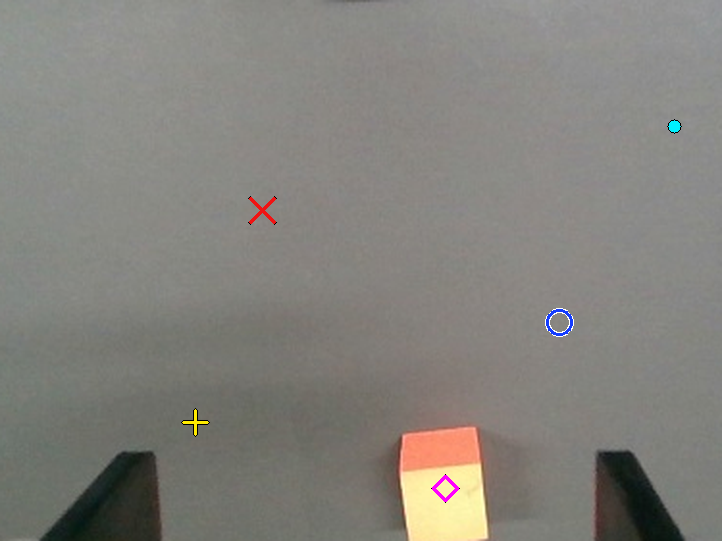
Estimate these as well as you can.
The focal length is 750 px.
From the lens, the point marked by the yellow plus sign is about 63 cm away.
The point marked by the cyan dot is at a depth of 54 cm.
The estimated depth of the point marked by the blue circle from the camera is 58 cm.
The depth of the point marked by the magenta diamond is 56 cm.
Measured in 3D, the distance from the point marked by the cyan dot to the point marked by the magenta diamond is 32 cm.
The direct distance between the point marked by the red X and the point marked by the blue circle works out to 25 cm.
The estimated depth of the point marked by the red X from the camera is 58 cm.
